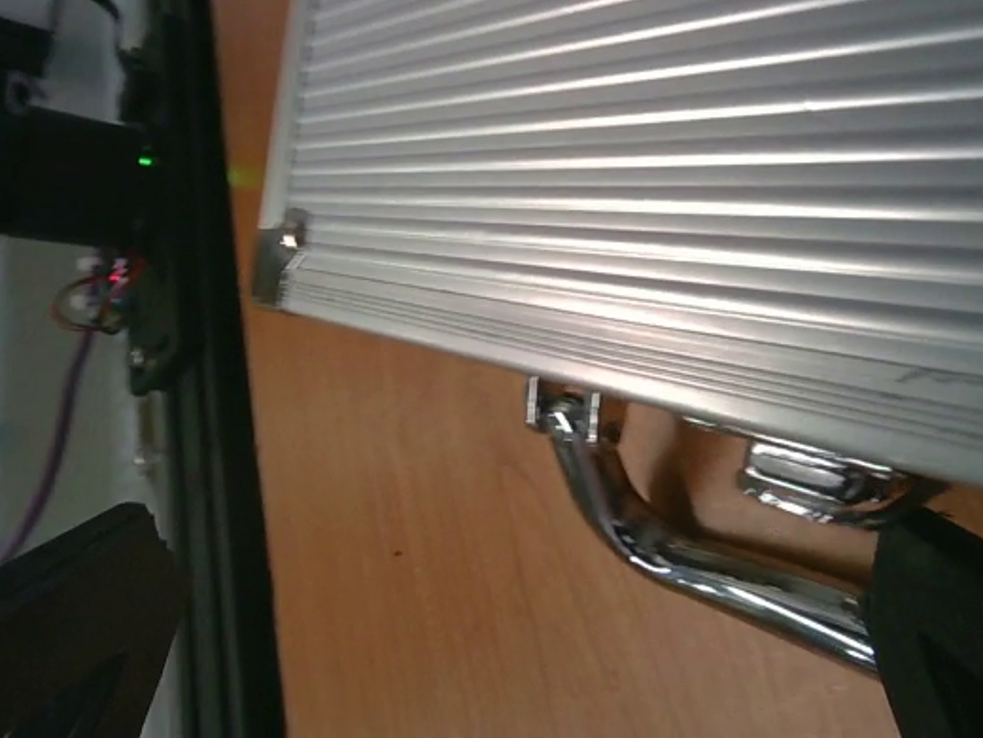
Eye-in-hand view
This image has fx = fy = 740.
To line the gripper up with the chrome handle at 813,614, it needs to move 2 inches to the right.
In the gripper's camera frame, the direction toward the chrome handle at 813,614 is down.
